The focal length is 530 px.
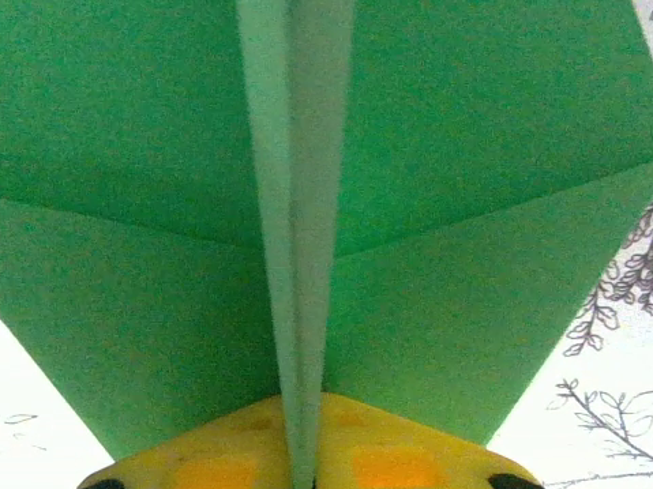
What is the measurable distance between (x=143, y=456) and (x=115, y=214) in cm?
3.4

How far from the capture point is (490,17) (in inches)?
2.87

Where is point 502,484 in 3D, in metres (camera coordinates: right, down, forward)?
(0.020, 0.028, 0.064)

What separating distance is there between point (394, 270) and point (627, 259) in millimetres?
40

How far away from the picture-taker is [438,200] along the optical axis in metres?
0.079

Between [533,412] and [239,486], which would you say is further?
[533,412]

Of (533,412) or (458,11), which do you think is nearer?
(458,11)

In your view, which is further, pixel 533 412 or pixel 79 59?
pixel 533 412

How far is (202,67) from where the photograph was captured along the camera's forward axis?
7.4 centimetres

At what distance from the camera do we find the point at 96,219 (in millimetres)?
78

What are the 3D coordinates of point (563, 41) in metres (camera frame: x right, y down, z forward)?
(0.033, -0.028, 0.074)

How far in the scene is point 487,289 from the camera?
8.3 cm

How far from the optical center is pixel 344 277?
0.081 meters

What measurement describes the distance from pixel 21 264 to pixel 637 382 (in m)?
0.105

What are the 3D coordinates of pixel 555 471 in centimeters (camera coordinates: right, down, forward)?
(4.3, 4.2, 10.3)

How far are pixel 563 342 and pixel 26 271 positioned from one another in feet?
0.292

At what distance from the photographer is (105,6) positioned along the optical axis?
0.072m

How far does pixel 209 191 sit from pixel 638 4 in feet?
0.225

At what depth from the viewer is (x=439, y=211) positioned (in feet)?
0.261

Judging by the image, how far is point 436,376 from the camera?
8.6cm
